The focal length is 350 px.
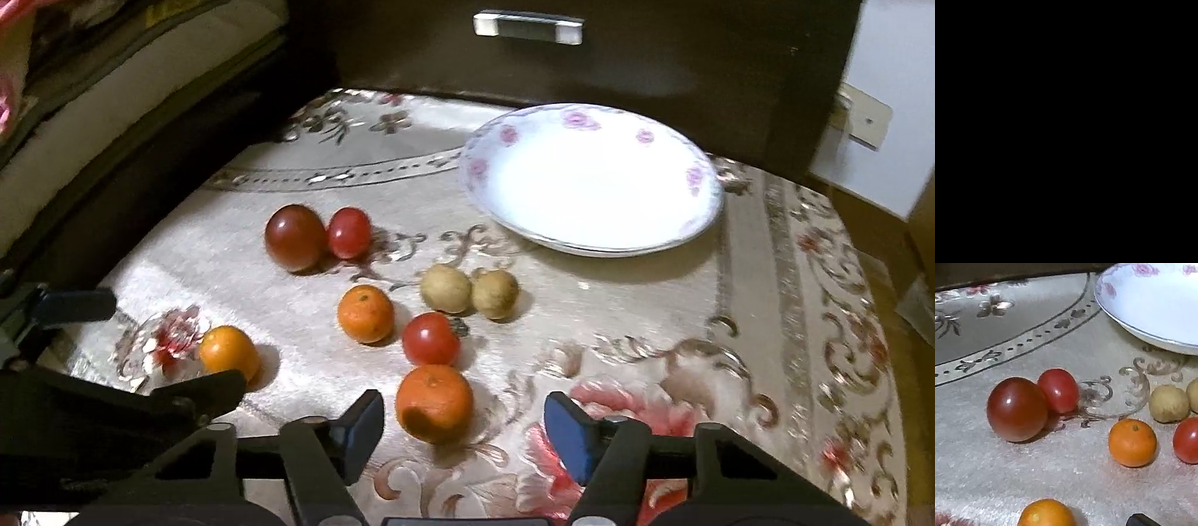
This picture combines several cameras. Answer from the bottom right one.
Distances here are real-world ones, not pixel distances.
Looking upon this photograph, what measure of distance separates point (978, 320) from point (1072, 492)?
230 mm

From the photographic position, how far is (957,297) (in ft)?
1.283

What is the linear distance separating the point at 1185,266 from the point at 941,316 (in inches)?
11.24

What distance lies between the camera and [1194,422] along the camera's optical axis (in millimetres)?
209

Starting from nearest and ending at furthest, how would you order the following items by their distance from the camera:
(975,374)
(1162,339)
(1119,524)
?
1. (1119,524)
2. (1162,339)
3. (975,374)

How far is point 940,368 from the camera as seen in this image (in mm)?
302

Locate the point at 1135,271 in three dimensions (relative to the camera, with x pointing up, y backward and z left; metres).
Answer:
(0.138, -0.368, -0.079)

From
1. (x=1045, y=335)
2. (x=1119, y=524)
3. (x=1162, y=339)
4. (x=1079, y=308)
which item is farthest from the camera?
(x=1079, y=308)

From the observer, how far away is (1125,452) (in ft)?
0.677

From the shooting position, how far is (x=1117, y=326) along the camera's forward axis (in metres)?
0.333

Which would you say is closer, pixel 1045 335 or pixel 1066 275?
pixel 1045 335

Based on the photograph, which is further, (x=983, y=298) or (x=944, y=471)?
(x=983, y=298)

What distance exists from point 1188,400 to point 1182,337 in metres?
0.086

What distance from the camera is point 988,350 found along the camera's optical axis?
317mm

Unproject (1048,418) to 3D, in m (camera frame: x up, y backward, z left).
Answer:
(-0.017, -0.250, 0.013)

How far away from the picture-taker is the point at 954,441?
23.7 cm

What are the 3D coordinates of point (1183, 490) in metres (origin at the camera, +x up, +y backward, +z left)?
(-0.057, -0.200, -0.074)

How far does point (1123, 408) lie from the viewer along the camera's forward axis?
0.255m

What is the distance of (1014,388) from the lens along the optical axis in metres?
0.221

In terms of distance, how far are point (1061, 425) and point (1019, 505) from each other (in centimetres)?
6.9

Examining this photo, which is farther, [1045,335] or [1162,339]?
[1045,335]

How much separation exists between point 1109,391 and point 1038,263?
0.210 metres

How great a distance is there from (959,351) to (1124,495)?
0.207m
